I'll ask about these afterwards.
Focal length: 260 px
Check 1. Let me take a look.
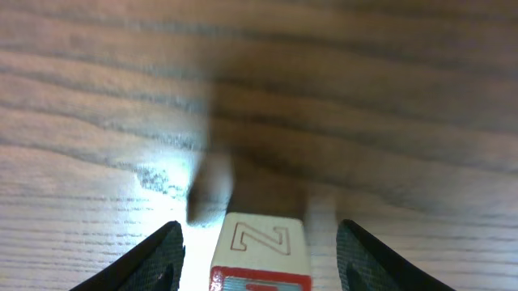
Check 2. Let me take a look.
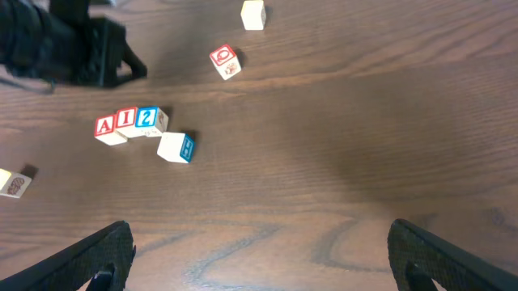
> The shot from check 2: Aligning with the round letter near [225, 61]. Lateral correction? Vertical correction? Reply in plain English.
The planar move that aligns the end effector with the round letter near [225, 61] is 44 millimetres left and 25 millimetres up.
